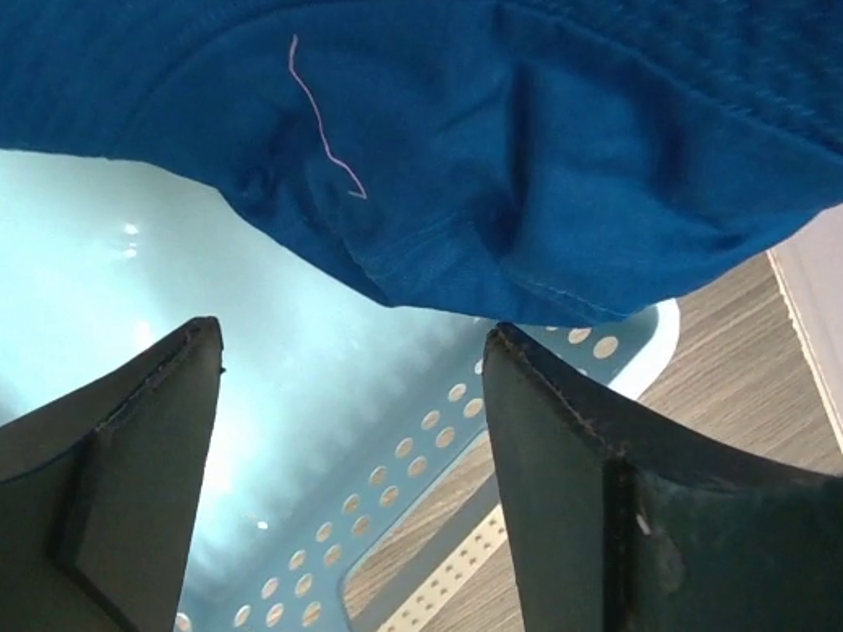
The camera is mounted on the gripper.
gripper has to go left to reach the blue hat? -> no
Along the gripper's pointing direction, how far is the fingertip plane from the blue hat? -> 49mm
